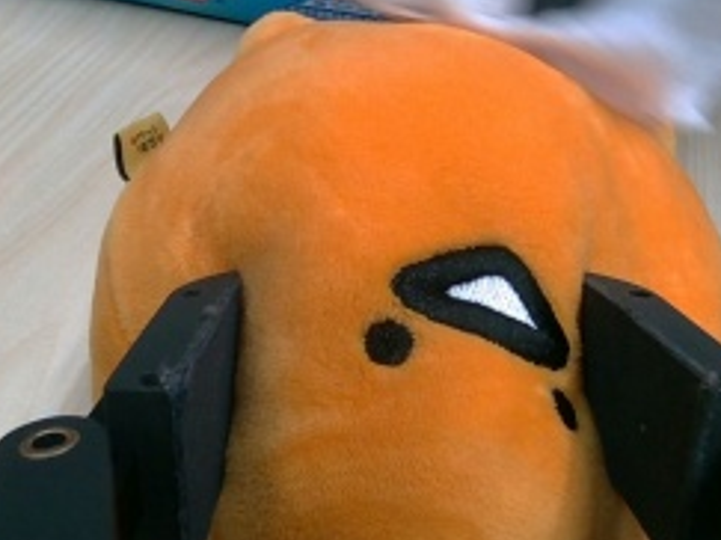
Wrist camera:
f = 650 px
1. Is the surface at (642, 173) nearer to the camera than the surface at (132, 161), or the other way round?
the surface at (642, 173)
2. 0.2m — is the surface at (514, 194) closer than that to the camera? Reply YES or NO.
YES
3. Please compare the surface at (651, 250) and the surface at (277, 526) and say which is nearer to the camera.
the surface at (277, 526)
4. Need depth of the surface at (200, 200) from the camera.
0.099m
